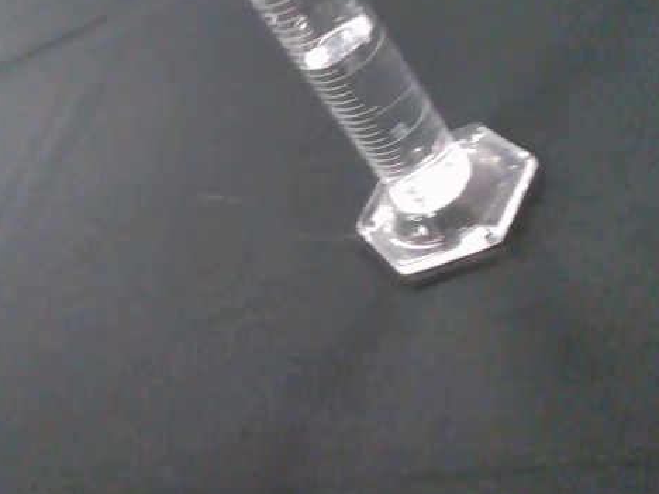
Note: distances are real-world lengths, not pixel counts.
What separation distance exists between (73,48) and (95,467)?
1.158 ft

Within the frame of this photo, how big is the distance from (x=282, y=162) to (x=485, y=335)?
0.141m

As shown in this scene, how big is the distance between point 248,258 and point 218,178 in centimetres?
6.2

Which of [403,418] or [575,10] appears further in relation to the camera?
[575,10]

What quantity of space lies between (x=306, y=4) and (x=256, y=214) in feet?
0.430

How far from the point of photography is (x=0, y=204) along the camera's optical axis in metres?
0.482

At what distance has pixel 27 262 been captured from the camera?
423 millimetres

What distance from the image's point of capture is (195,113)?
42.6 centimetres

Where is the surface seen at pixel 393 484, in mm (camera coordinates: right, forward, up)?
(17, 235, -65)

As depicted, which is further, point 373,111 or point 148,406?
point 148,406

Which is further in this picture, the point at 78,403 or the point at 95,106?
the point at 95,106

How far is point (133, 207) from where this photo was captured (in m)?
0.402

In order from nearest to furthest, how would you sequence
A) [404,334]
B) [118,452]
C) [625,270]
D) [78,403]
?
[625,270] → [404,334] → [118,452] → [78,403]

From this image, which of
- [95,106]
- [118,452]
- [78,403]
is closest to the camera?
[118,452]

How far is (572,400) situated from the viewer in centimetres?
22.4

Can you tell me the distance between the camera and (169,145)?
16.54 inches

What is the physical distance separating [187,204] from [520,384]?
192mm

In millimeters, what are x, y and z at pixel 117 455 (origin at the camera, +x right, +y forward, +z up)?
(-74, 301, -73)

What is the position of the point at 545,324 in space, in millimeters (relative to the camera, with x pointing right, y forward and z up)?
(60, 242, -22)

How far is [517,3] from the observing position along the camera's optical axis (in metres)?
0.343

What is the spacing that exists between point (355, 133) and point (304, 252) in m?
0.070

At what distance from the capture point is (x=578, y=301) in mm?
242

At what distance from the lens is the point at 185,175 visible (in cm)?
39.5
